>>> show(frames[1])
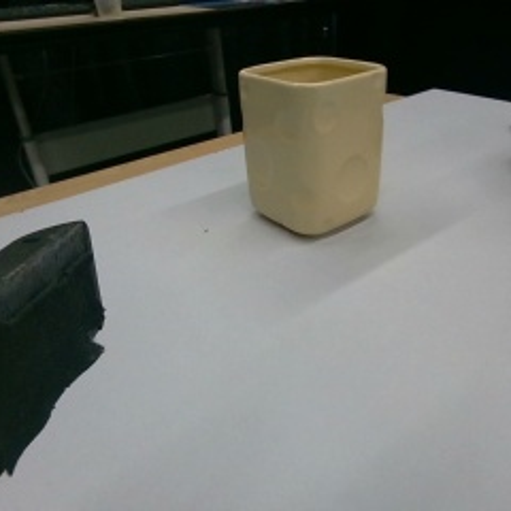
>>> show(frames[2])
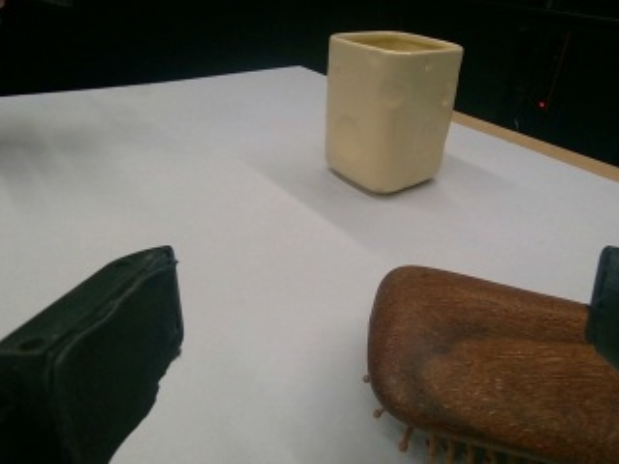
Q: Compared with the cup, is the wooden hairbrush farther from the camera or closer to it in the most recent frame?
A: closer
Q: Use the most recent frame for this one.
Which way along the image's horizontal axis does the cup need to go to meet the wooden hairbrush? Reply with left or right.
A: right
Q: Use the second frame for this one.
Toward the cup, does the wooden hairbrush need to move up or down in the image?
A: up
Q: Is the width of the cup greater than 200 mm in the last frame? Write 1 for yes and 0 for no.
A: 0
